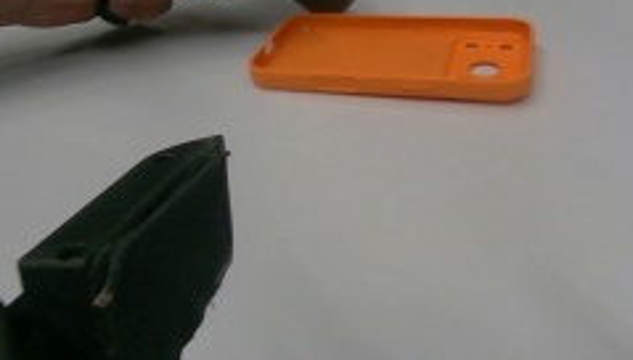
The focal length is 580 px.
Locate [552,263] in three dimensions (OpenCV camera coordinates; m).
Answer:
(0.084, 0.030, 0.198)

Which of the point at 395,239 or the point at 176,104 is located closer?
the point at 395,239

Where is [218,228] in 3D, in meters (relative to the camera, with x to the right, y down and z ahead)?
(-0.014, 0.007, 0.089)

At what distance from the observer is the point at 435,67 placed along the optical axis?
0.309 metres

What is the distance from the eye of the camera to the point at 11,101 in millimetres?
350

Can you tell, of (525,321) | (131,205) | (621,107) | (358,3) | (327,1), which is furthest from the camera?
(358,3)

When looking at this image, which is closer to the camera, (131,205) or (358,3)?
(131,205)

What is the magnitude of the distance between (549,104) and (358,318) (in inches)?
5.94

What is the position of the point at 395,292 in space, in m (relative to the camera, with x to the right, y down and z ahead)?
(0.028, 0.039, 0.202)

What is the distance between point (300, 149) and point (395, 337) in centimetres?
11.2

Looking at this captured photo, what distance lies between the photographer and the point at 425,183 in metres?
0.242

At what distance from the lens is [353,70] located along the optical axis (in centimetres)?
31.9

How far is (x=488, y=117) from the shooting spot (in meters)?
0.271

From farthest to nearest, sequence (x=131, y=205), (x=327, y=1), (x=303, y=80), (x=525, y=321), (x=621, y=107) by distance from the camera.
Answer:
(x=327, y=1) > (x=303, y=80) > (x=621, y=107) > (x=525, y=321) > (x=131, y=205)

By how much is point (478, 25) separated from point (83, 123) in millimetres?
224

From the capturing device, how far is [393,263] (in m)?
0.212

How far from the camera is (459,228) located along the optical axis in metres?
0.219

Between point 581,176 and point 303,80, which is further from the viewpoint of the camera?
point 303,80

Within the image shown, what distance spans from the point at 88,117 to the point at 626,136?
272mm

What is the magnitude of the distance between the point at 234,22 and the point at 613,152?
26.0 cm

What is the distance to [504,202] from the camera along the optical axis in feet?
0.741

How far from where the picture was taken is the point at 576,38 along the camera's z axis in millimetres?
319

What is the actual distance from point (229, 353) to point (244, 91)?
0.164 m
